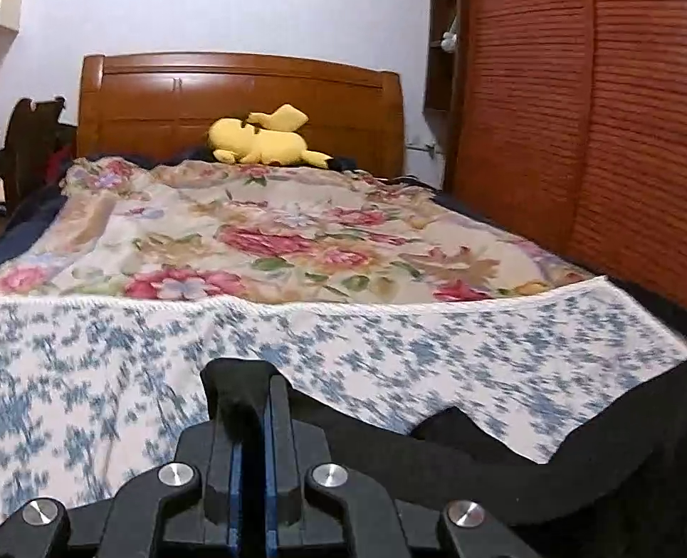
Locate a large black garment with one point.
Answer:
(586, 481)

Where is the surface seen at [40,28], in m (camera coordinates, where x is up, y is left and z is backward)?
(1.057, 1.171, -1.262)

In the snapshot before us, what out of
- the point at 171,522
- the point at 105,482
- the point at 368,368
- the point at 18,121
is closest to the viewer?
the point at 171,522

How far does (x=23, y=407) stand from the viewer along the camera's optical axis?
35.7 centimetres

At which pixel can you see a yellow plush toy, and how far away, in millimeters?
(266,139), 1574 millimeters

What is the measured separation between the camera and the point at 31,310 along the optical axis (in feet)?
1.758

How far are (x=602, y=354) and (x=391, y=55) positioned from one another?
5.501 ft

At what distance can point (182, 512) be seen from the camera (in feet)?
0.228

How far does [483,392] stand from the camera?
545 mm

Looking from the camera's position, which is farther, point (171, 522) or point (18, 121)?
point (18, 121)

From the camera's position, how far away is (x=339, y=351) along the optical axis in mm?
594

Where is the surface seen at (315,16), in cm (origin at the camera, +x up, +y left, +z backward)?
(113.5, 7.2, -167.3)

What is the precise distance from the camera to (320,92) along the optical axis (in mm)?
1760

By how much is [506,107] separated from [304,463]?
5.244ft

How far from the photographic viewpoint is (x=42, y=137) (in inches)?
40.69

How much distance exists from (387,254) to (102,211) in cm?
73.6

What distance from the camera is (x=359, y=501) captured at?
0.073 metres

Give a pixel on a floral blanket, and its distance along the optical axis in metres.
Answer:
(287, 239), 1.049 metres

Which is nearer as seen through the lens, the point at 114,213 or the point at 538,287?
the point at 538,287

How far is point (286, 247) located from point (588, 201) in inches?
33.92

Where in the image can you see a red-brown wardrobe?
[658,75]
